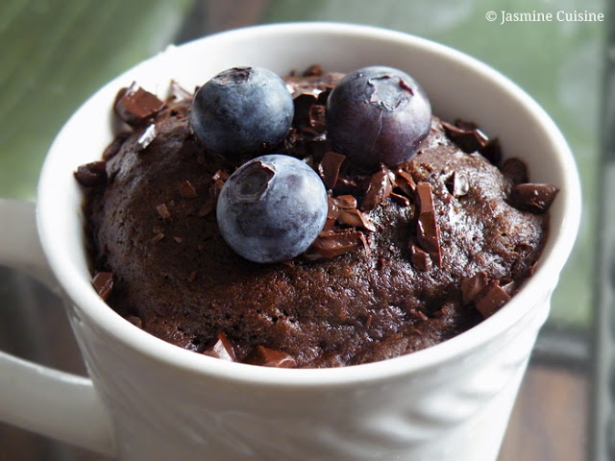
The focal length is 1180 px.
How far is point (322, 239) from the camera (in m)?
0.175
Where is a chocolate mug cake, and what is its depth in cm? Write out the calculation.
Location: (359, 251)
Edges: (86, 224), (548, 228)
Apparent size = √((548 − 86)² + (228 − 224)²) = 462 px
Real size ≈ 7.1 cm
Distance from the camera = focal length × real size / apparent size = 1180 × 7.1 / 462 = 18.1 cm
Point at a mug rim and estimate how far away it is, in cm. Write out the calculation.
Location: (352, 371)
Edges: (60, 282), (578, 202)
Apparent size = √((578 − 60)² + (282 − 202)²) = 524 px
Real size ≈ 7.4 cm
Distance from the camera = focal length × real size / apparent size = 1180 × 7.4 / 524 = 16.7 cm
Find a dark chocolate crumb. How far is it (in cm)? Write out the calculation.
Location: (428, 223)
Edges: (421, 182), (436, 265)
Apparent size = √((436 − 421)² + (265 − 182)²) = 84 px
Real size ≈ 1.3 cm
Distance from the camera = focal length × real size / apparent size = 1180 × 1.3 / 84 = 18.3 cm
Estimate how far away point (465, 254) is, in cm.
18.1
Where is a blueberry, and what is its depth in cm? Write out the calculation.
Location: (272, 208)
Edges: (225, 240), (319, 177)
Apparent size = √((319 − 225)² + (240 − 177)²) = 113 px
Real size ≈ 1.6 cm
Distance from the camera = focal length × real size / apparent size = 1180 × 1.6 / 113 = 16.7 cm
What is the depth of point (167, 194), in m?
0.186
